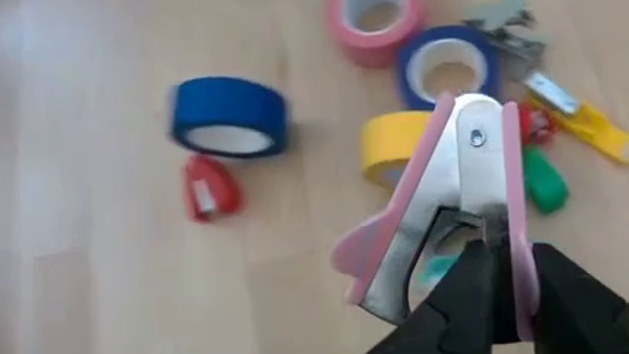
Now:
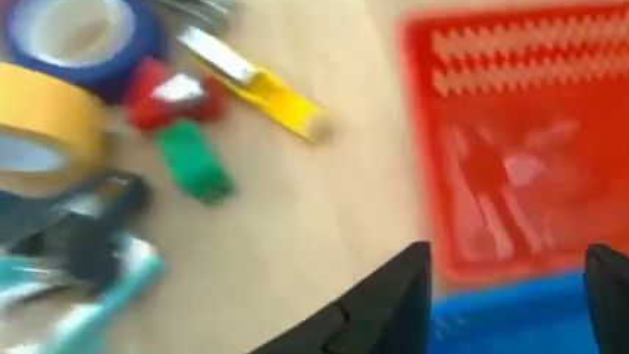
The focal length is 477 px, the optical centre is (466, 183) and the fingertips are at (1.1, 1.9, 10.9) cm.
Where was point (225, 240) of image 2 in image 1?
[564, 243]
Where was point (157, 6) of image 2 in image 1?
[493, 49]
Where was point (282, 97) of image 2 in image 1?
[601, 126]
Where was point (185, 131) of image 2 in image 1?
[538, 157]
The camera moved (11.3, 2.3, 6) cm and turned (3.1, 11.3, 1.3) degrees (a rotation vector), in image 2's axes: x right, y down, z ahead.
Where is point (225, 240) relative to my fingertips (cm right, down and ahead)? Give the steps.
Same point in image 1: (564, 243)
Lens distortion: small
Without the rotation = (564, 243) rotated by (-3.1, -11.3, -1.3) degrees = (471, 267)
Disparity in x = 471 − 225 = 246 px
Pixels from centre = 471 − 466 = 5 px
Depth = (focal length × move right − pixels from centre × move ahead) ÷ disparity = (477 × 11.3 − 5 × 6) ÷ 246 = (5390.1 − 30) ÷ 246 = 5360.1 ÷ 246 = 21.8 cm
Right of the camera = (x − centre x) × depth ÷ focal length = (225 − 466) × 21.8 ÷ 477 = -11.0 cm
Down from the camera = (y − centre y) × depth ÷ focal length = (240 − 183) × 21.8 ÷ 477 = 2.6 cm
Offset = (right, down, depth) − fingertips = (-11.0, 2.6, 21.8) − (1.1, 1.9, 10.9) = (-12.1, 0.7, 10.9) cm
Would the fingertips close on that exact spot? no
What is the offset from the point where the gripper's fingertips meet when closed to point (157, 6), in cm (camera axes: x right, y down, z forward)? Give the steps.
Same point in image 1: (493, 49)
Lens distortion: small
Without the rotation = (493, 49) rotated by (-3.1, -11.3, -1.3) degrees = (396, 76)
Disparity in x = 396 − 157 = 239 px
Pixels from centre = 396 − 466 = -70 px
Depth = (focal length × move right − pixels from centre × move ahead) ÷ disparity = (477 × 11.3 − (-70) × 6) ÷ 239 = (5390.1 − (-420)) ÷ 239 = 5810.1 ÷ 239 = 24.3 cm
Right of the camera ≈ -15.9 cm
Down from the camera ≈ -9.1 cm
Offset = (right, down, depth) − fingertips = (-15.9, -9.1, 24.3) − (1.1, 1.9, 10.9) = (-17.0, -11.0, 13.4) cm
Would the fingertips close on that exact spot? no
